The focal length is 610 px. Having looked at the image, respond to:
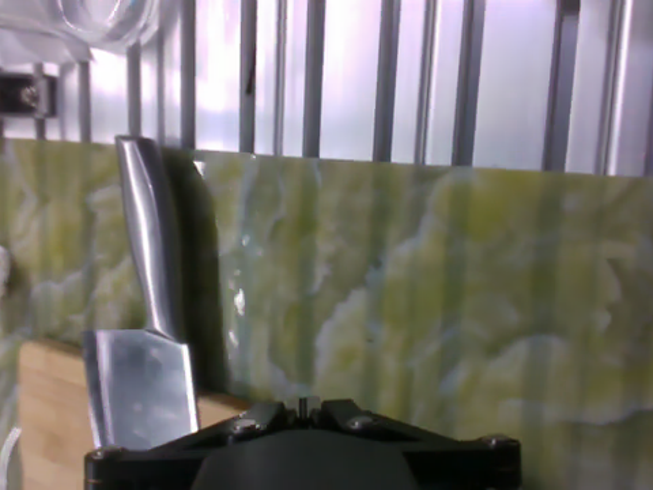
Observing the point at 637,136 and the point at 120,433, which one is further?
the point at 120,433

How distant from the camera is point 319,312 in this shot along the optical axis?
1.082 ft

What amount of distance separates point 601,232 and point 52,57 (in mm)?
322

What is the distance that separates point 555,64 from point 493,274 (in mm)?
96

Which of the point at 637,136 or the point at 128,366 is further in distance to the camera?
the point at 128,366

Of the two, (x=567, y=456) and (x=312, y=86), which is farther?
(x=312, y=86)

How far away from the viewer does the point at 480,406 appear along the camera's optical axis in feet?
0.98

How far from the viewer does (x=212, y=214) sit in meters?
0.35

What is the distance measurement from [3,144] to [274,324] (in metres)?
0.23

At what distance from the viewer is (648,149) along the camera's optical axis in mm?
257

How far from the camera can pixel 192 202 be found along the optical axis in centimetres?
35.6

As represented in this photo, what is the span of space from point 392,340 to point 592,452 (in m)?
0.10

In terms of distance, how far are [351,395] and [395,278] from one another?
69 millimetres

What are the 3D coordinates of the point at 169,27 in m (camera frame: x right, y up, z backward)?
(-0.090, 0.124, -0.349)

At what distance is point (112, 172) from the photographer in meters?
0.38

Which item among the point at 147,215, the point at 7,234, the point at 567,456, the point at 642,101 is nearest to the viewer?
the point at 642,101

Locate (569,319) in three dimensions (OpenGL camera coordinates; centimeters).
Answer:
(10.8, -3.3, -27.6)

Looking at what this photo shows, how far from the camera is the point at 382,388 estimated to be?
0.32 meters

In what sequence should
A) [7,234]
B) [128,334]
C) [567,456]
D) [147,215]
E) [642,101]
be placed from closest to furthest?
[642,101]
[567,456]
[147,215]
[128,334]
[7,234]

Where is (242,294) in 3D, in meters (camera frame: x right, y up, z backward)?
(-0.048, -0.028, -0.349)

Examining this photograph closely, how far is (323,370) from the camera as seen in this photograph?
1.093ft

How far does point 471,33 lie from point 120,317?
10.52 inches

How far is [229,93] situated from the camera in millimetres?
338
